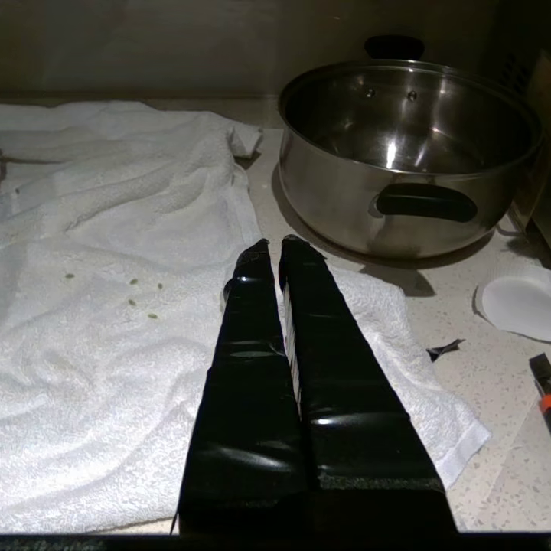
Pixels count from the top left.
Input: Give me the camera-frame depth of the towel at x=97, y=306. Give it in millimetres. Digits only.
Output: 433
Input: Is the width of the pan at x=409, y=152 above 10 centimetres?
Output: yes
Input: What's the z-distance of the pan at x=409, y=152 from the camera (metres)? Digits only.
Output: 0.583
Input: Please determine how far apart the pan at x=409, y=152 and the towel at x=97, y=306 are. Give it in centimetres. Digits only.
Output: 39.9
